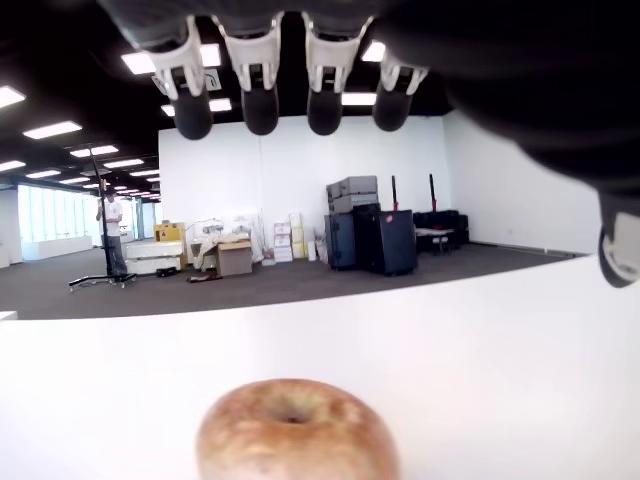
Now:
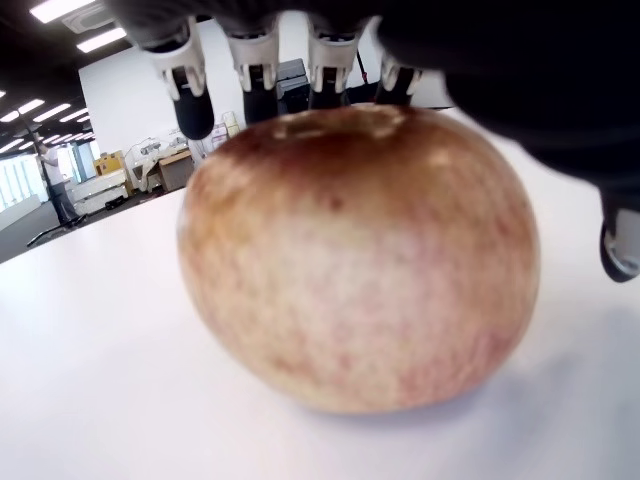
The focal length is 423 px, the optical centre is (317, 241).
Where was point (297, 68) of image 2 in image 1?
[370, 184]
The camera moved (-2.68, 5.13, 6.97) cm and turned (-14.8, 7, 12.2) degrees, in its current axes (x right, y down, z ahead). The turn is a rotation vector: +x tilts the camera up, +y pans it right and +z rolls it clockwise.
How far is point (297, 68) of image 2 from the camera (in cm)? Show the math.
In image 1: (370, 184)
Lens distortion: too large to triangulate
Estimated depth: about 494.7 cm
